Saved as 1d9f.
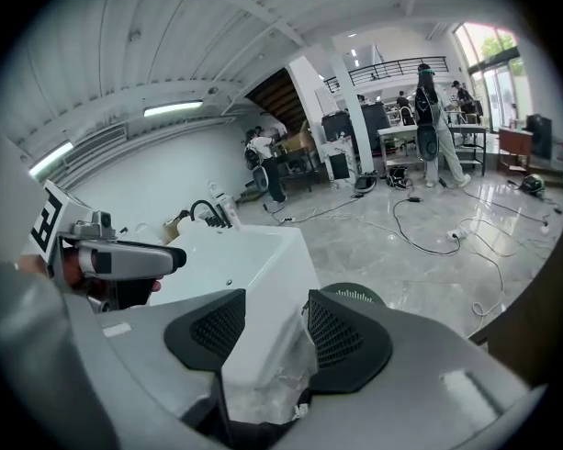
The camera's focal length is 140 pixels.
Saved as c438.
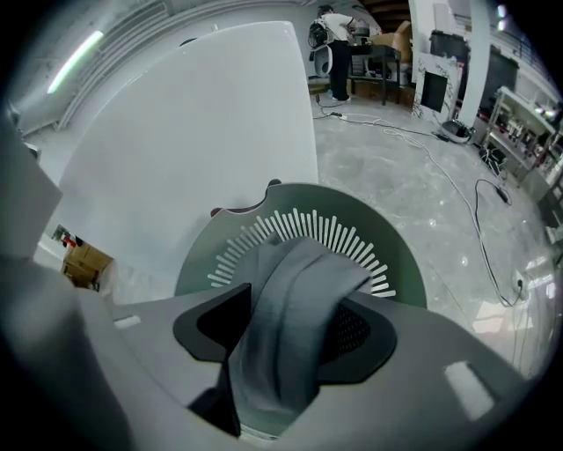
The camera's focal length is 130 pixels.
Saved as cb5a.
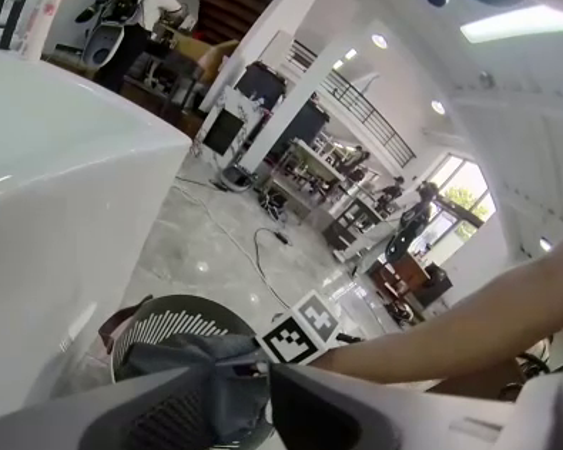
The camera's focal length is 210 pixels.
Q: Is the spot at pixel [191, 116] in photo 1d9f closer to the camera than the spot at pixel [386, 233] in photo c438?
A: no
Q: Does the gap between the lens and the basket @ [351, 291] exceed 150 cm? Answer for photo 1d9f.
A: no
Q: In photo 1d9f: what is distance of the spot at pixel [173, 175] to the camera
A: 267 cm
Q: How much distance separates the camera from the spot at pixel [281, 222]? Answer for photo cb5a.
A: 229 cm
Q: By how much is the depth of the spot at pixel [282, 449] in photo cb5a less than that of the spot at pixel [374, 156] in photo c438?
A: 14 cm
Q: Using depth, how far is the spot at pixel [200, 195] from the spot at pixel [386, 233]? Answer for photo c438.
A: 34 cm
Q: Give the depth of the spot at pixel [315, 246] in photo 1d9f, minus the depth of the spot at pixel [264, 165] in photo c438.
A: 103 cm
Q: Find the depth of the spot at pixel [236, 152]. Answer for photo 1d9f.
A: 399 cm
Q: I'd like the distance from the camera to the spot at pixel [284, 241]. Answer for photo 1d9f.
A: 59 cm
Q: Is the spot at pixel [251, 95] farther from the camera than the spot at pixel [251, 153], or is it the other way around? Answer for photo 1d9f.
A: the spot at pixel [251, 95]
